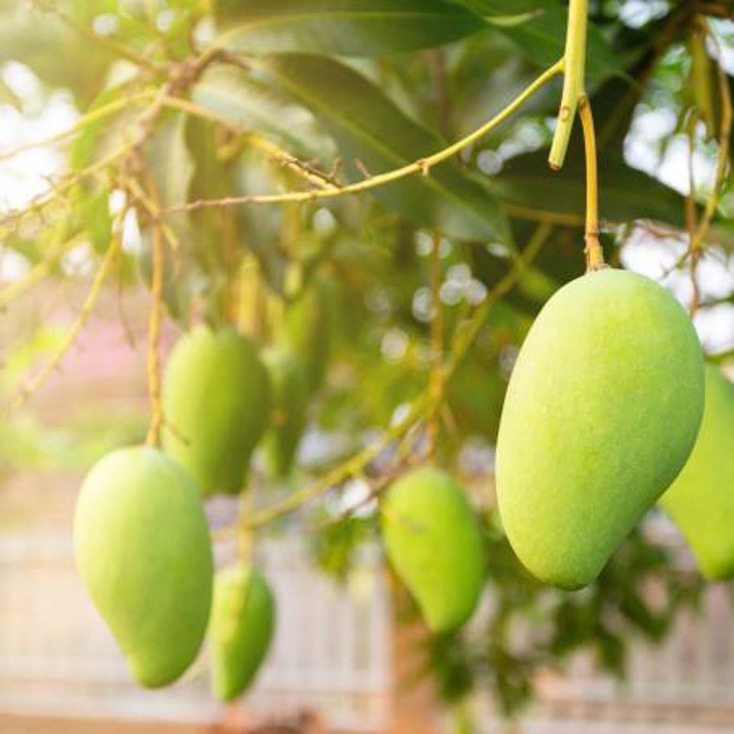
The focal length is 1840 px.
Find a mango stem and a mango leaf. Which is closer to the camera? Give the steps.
Mango stem: pixel (590, 189), depth ≈ 69.1 cm
Mango leaf: pixel (388, 147), depth ≈ 97.1 cm
Depths: 69.1 < 97.1
Answer: mango stem
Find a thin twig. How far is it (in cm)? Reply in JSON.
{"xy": [387, 175], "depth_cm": 73.2}
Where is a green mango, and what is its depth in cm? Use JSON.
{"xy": [594, 421], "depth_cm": 67.5}
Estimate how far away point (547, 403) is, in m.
0.682
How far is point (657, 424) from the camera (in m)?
0.673
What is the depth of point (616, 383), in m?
0.676
